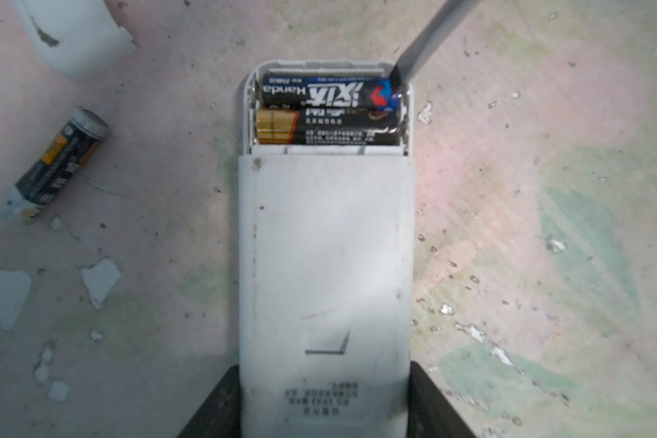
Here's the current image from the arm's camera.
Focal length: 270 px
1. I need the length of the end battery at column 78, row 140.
close to 43 mm
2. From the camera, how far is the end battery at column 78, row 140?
Maybe 89 mm.
